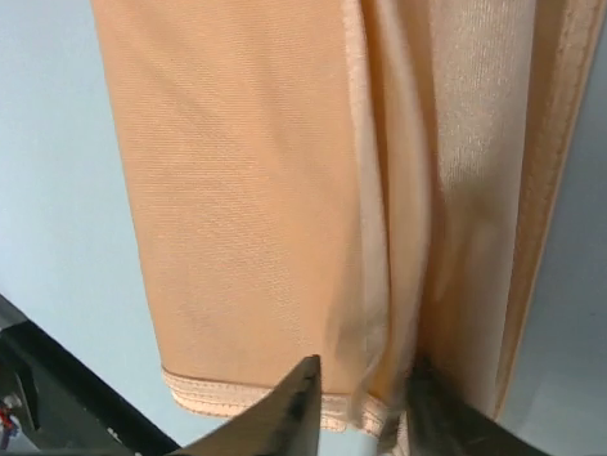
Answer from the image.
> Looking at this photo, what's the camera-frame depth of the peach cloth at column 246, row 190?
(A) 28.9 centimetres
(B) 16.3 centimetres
(B) 16.3 centimetres
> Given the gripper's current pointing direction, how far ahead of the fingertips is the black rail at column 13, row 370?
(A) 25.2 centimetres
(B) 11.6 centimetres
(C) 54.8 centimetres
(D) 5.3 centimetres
(B) 11.6 centimetres
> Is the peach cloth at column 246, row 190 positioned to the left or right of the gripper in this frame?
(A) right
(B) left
(B) left
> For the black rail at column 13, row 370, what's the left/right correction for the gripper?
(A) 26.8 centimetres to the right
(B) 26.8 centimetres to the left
(B) 26.8 centimetres to the left
